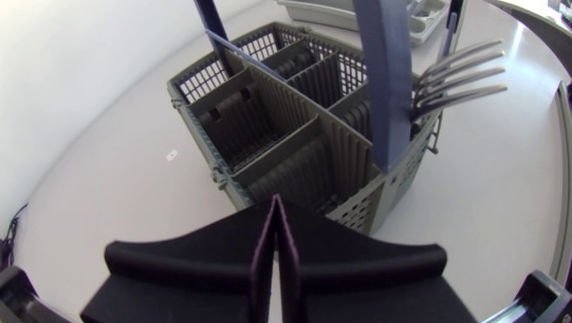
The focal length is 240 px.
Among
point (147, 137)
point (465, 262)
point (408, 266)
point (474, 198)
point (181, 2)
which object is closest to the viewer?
point (408, 266)

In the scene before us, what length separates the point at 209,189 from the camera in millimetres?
280

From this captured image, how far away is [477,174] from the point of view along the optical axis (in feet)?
0.68

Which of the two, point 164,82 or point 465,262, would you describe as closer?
point 465,262

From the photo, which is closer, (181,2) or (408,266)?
(408,266)

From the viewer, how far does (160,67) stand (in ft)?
1.83

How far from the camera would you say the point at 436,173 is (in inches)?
8.80

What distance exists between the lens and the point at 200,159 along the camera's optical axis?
1.025 ft

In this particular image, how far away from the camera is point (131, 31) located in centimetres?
46.7

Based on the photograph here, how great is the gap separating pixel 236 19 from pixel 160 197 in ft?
1.94

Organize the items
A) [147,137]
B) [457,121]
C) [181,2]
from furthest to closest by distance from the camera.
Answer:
[181,2] > [147,137] > [457,121]

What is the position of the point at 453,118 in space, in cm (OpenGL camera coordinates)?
(22.1, 5.3, -25.6)

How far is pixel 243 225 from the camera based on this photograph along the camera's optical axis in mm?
70

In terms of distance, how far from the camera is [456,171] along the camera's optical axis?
8.57 inches

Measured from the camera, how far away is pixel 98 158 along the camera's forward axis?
1.263ft

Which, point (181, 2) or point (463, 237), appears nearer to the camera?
point (463, 237)

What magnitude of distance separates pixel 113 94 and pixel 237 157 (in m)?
0.51

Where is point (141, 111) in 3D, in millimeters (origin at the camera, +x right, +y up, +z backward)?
(-309, 103, -438)

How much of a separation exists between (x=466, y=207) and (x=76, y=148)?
2.530 ft

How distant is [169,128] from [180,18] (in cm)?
40.5

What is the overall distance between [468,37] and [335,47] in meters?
0.39

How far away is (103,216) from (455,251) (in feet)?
1.52

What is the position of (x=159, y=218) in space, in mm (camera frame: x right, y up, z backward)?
(-161, -75, -270)
